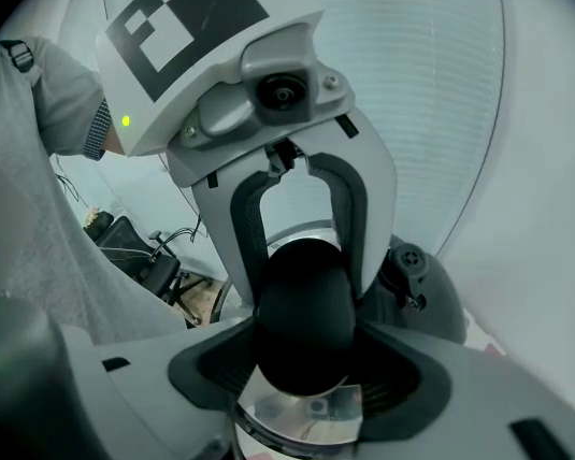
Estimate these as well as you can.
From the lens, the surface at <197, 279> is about 148.0 cm away.
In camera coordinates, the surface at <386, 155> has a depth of 6.8 cm.
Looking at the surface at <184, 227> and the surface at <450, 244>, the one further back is the surface at <184, 227>.
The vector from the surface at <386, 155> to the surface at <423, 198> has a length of 43.5 cm.
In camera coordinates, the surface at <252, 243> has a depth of 10.0 cm.
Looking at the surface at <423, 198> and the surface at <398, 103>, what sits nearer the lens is the surface at <398, 103>.
